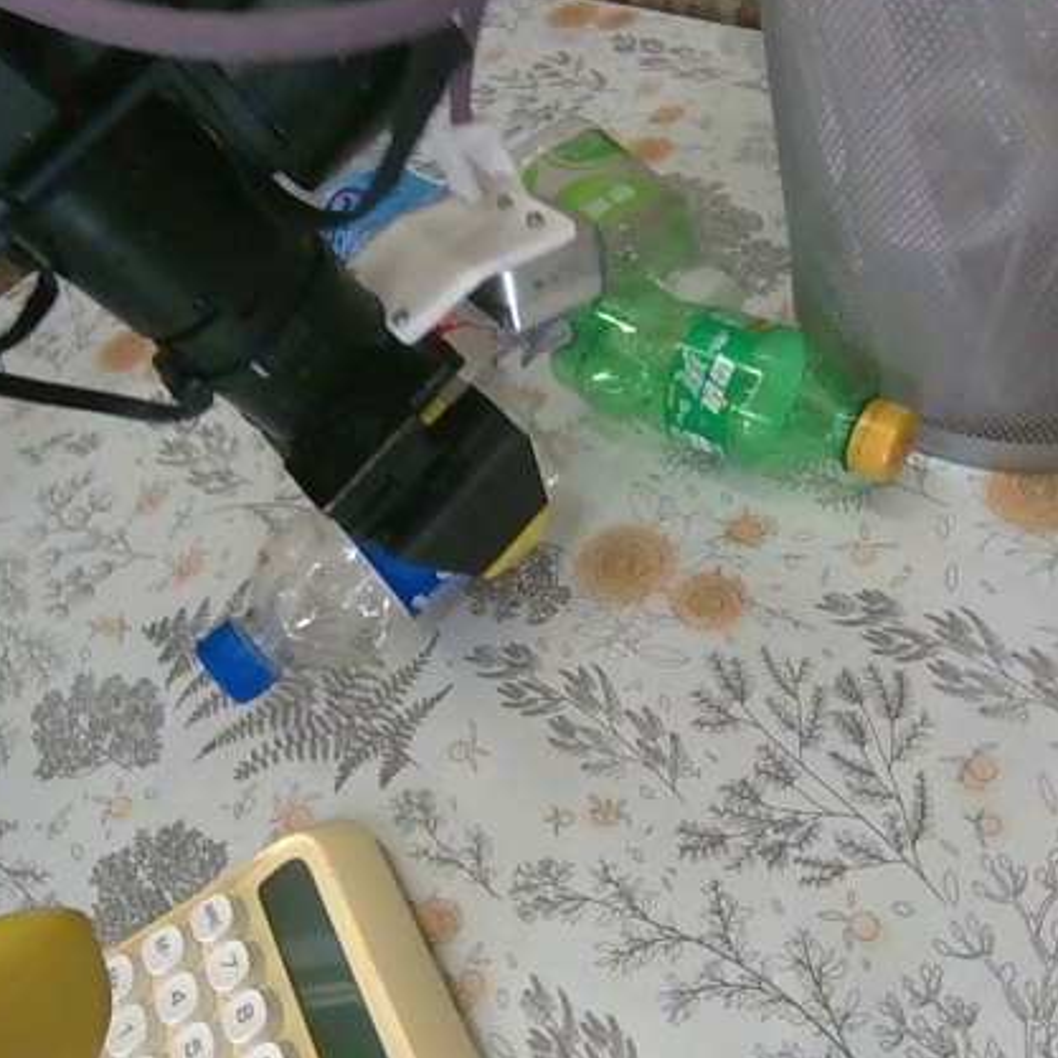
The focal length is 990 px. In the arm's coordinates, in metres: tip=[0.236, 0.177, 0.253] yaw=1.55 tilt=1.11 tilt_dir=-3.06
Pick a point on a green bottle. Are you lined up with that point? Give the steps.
Green bottle: pixel (721, 379)
Going straight down, the gripper lands: below the image
Gap right in the image ≈ 0.021 m
Gap up in the image ≈ 0.276 m
Image right, in the arm's axes = (cos(yaw), sin(yaw)) = (cos(1.55), sin(1.55)) = (0.021, 1.000)
Image up, in the arm's axes = (-sin(yaw), cos(yaw)) = (-1.000, 0.021)
Move = gap right × image right + gap up × image up = 0.021 × (0.021, 1.000) + 0.276 × (-1.000, 0.021) = (-0.276, 0.027) m
Goal = tip + move = (0.236, 0.177) + (-0.276, 0.027) = (-0.040, 0.204) m
Distance to move = √((-0.276)² + 0.027²) = 0.277 m
Lined up (within 0.02 m)? 0.277 ≥ 0.02, so no
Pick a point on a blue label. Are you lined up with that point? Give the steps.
Blue label: pixel (417, 587)
Going straight down, the gripper lands: below the image
Gap right in the image ≈ -0.105 m
Gap up in the image ≈ 0.207 m
Image right, in the arm's axes = (cos(yaw), sin(yaw)) = (cos(1.55), sin(1.55)) = (0.021, 1.000)
Image up, in the arm's axes = (-sin(yaw), cos(yaw)) = (-1.000, 0.021)
Move = gap right × image right + gap up × image up = -0.105 × (0.021, 1.000) + 0.207 × (-1.000, 0.021) = (-0.209, -0.101) m
Goal = tip + move = (0.236, 0.177) + (-0.209, -0.101) = (0.027, 0.076) m
Distance to move = √((-0.209)² + (-0.101)²) = 0.232 m
Lined up (within 0.02 m)? 0.232 ≥ 0.02, so no
